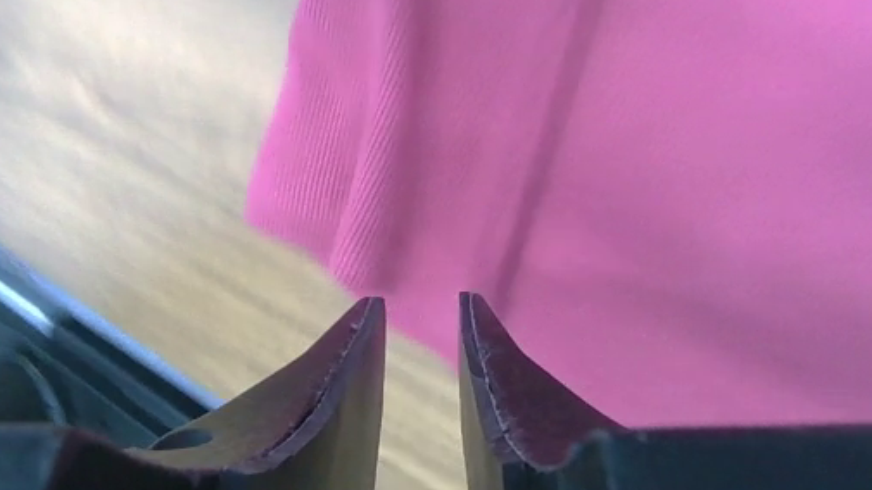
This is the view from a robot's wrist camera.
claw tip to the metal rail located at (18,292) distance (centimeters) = 29.4
